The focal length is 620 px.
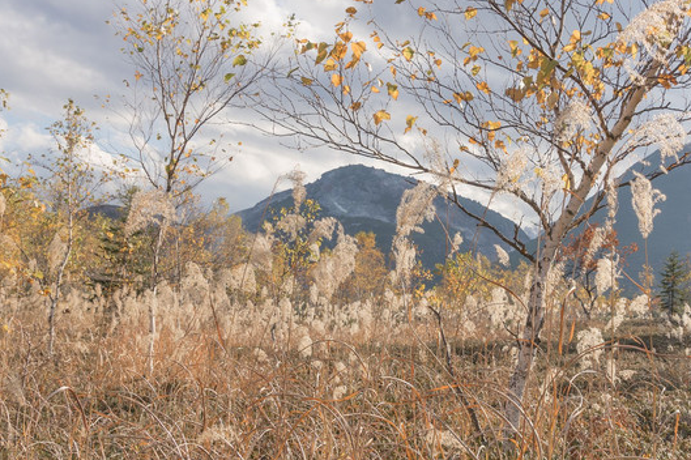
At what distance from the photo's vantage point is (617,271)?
5449mm

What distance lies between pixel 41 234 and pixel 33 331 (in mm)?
21005

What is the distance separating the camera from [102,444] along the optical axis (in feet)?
11.1

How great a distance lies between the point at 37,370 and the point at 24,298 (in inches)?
178

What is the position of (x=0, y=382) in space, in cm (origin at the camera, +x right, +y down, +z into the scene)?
(-243, 108, 489)

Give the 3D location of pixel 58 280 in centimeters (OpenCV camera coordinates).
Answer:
(-290, 50, 688)

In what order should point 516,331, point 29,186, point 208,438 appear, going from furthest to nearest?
point 29,186 → point 516,331 → point 208,438

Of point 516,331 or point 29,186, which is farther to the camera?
point 29,186

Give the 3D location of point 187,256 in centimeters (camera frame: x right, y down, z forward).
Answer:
(-467, 77, 1976)

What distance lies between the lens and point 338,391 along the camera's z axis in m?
4.47

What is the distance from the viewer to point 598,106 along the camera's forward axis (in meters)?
4.34

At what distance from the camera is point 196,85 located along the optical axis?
8226 millimetres

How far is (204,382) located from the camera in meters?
4.15

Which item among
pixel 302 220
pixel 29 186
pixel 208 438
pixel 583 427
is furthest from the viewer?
pixel 29 186

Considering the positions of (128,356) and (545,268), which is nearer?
(545,268)

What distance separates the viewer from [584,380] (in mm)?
5637

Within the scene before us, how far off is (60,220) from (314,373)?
1635 cm

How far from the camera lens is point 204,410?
378cm

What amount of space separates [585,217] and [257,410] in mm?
2629

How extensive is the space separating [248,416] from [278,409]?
0.21m

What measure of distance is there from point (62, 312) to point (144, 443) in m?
7.54

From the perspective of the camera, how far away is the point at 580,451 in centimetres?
336

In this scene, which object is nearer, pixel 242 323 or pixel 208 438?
pixel 208 438
